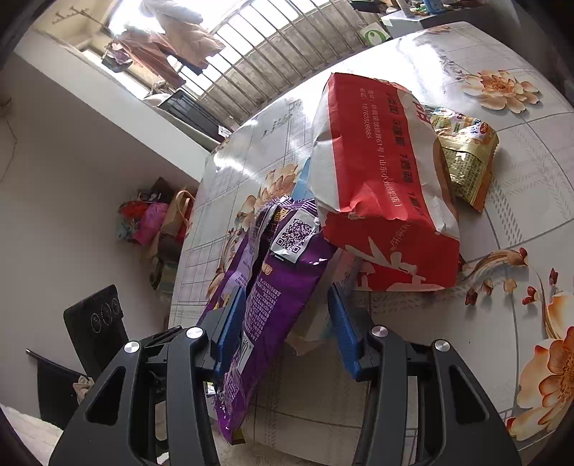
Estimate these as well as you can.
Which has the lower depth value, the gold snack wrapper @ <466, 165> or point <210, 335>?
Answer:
point <210, 335>
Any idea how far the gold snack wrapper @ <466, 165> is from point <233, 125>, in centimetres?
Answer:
232.9
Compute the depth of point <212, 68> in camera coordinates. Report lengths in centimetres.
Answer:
175.7
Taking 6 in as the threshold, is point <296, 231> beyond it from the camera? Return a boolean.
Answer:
False
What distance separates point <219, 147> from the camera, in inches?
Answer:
21.3
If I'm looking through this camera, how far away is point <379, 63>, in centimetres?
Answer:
25.8
